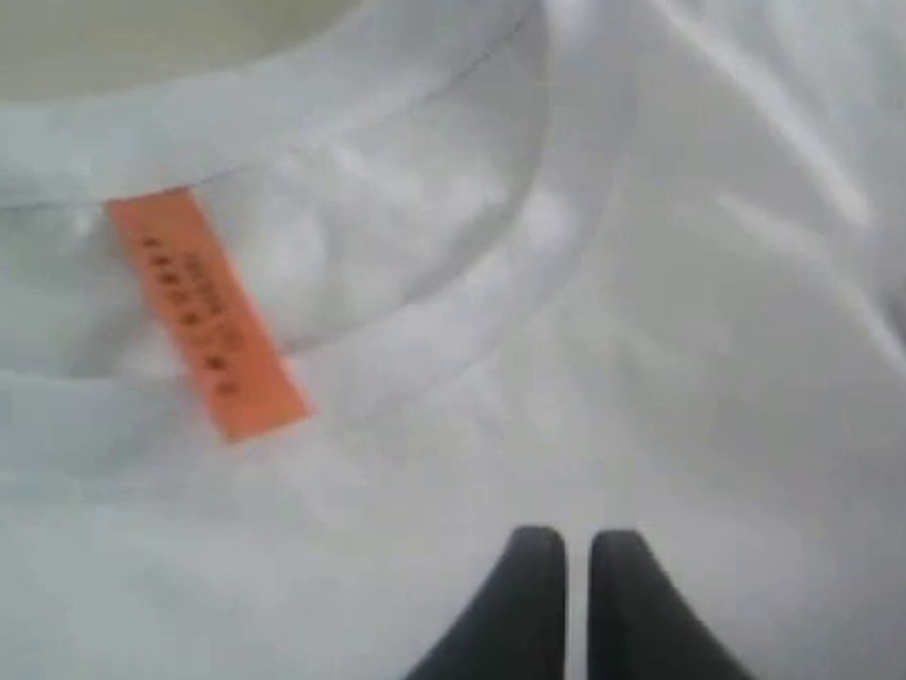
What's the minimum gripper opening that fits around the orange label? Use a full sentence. The orange label measures 0.5 inches across.
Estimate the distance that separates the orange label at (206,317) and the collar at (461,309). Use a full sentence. The segment joining the orange label and the collar has a length of 1.8 inches.
